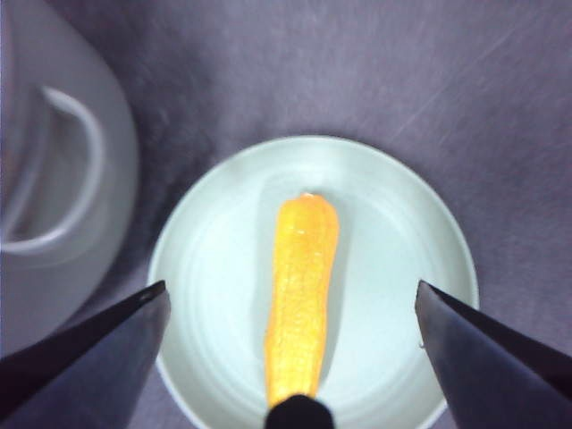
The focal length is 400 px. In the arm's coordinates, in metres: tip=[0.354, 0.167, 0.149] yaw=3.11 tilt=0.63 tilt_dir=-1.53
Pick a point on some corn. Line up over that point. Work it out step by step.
Corn: at (301, 295)
Where the gripper would land: (299, 302)
Error right in the picture: about 0.001 m
Error up in the picture: about 0.004 m
Picture right, in the arm's axes = (cos(yaw), sin(yaw)) = (cos(3.11), sin(3.11)) = (-1.000, 0.032)
Picture up, in the arm's axes = (-sin(yaw), cos(yaw)) = (-0.032, -1.000)
Move = error right * picture right + error up * picture up = 0.001 * (-1.000, 0.032) + 0.004 * (-0.032, -1.000) = (-0.001, -0.004) m
New position = tip + move = (0.354, 0.167) + (-0.001, -0.004) = (0.353, 0.163) m
Length of the move = sqrt((-0.001)^2 + (-0.004)^2) = 0.004 m
Lined up to begin with (within 0.02 m)? 0.004 < 0.02, so yes
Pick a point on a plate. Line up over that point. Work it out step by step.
Plate: at (401, 233)
Where the gripper would land: (299, 302)
Error right in the picture: about 0.066 m
Error up in the picture: about 0.046 m
Picture right, in the arm's axes = (cos(yaw), sin(yaw)) = (cos(3.11), sin(3.11)) = (-1.000, 0.032)
Picture up, in the arm's axes = (-sin(yaw), cos(yaw)) = (-0.032, -1.000)
Move = error right * picture right + error up * picture up = 0.066 * (-1.000, 0.032) + 0.046 * (-0.032, -1.000) = (-0.067, -0.044) m
New position = tip + move = (0.354, 0.167) + (-0.067, -0.044) = (0.287, 0.123) m
Length of the move = sqrt((-0.067)^2 + (-0.044)^2) = 0.080 m
Lined up to begin with (within 0.02 m)? 0.080 >= 0.02, so no
